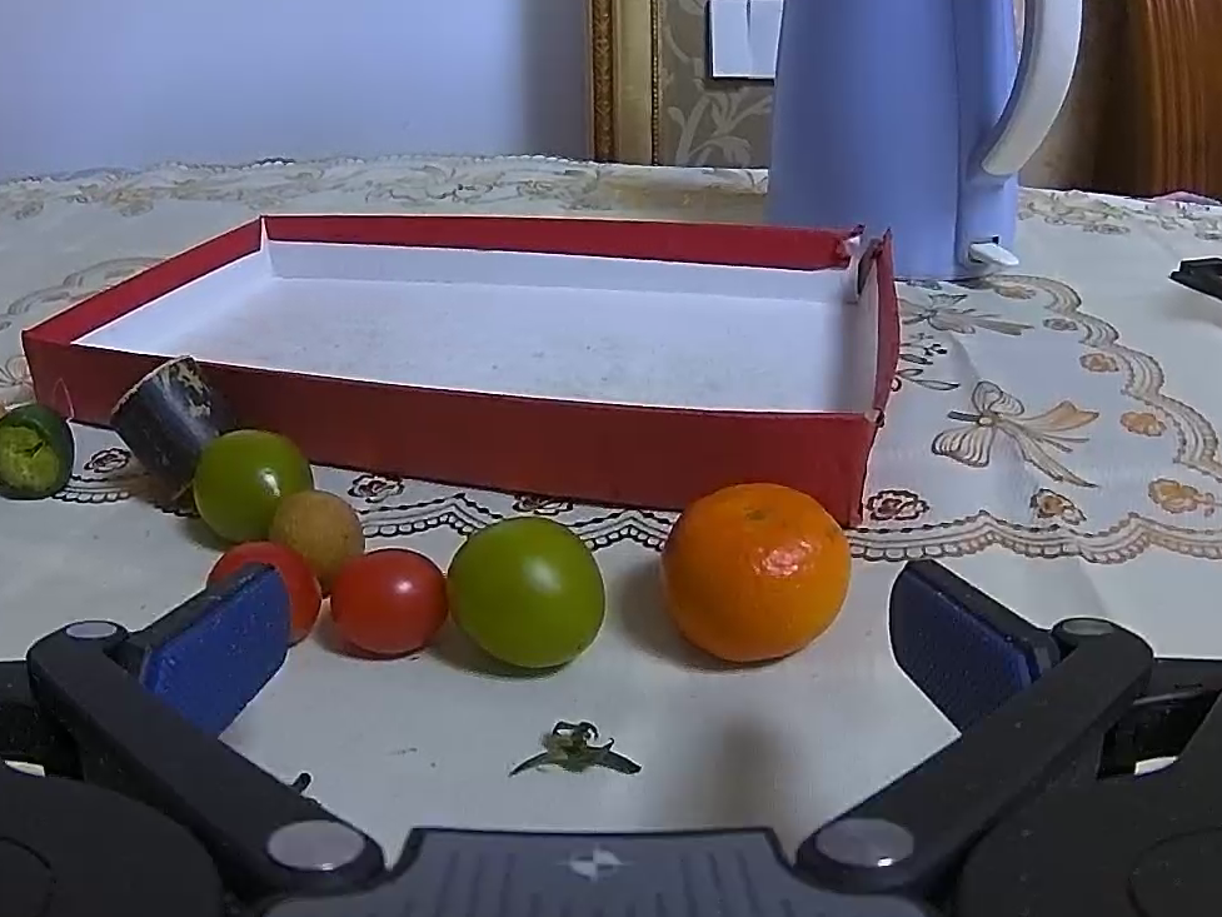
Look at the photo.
After the large green tomato at pixel x=525, y=592 and the orange mandarin at pixel x=757, y=571 trade places, the large green tomato at pixel x=525, y=592 ends up on which side of where it started in the image, left or right? Return JSON.
Answer: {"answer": "right"}
Suppose someone pokes the red cherry tomato at pixel x=388, y=602 so it slides left in the picture; does it go toward the centre or away from the centre of the frame? Return JSON.
Answer: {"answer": "away from the centre"}
If I exchange the positions of the large green tomato at pixel x=525, y=592 and the orange mandarin at pixel x=757, y=571, which way does the large green tomato at pixel x=525, y=592 travel in this photo, right or left? Return JSON.
Answer: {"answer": "right"}
